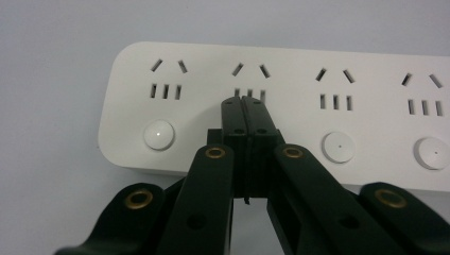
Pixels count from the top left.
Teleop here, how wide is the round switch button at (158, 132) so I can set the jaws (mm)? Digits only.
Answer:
15
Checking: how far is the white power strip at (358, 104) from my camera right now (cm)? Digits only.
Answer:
11.2
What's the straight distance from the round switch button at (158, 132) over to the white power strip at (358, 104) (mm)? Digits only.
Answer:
98
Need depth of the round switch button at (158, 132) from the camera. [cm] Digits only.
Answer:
11.0
